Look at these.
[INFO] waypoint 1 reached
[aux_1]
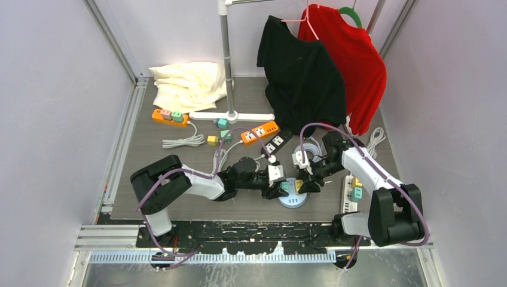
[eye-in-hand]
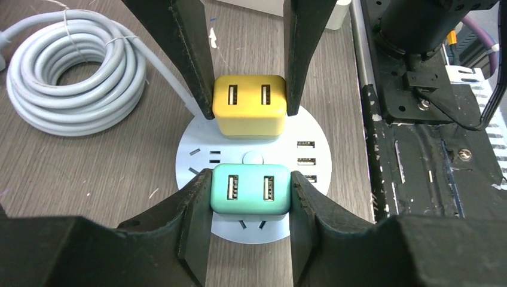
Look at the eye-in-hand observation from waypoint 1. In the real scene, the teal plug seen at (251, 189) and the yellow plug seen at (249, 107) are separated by 0.043 m, point to point.
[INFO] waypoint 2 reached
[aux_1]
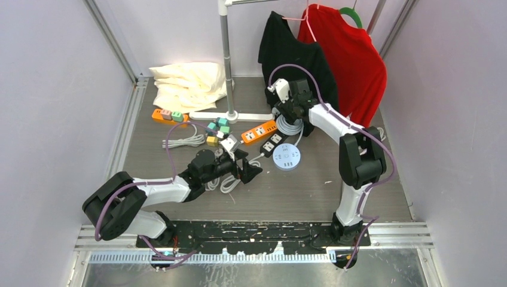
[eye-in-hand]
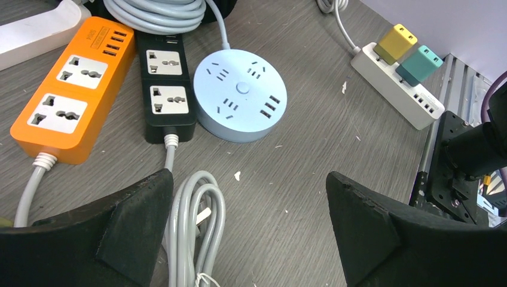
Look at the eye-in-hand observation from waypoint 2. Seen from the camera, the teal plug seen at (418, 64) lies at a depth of 0.378 m.
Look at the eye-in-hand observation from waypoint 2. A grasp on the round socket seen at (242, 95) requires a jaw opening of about 0.106 m.
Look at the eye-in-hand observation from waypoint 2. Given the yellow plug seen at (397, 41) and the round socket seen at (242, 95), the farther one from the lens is the yellow plug.
